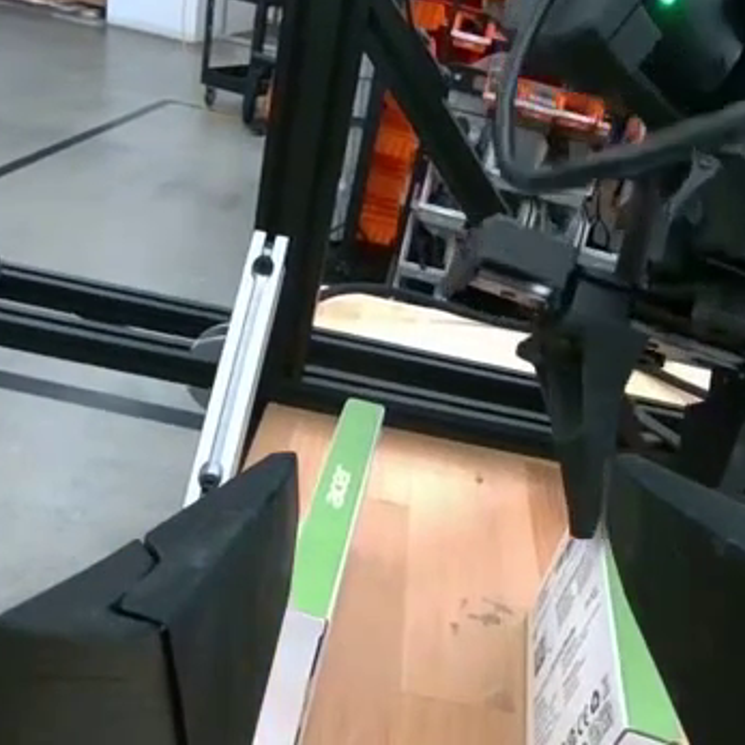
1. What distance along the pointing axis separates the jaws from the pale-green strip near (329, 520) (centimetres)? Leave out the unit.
10.0
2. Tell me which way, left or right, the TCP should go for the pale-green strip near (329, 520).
left
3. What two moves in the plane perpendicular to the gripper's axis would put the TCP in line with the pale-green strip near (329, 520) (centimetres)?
left by 2.7; down by 7.3
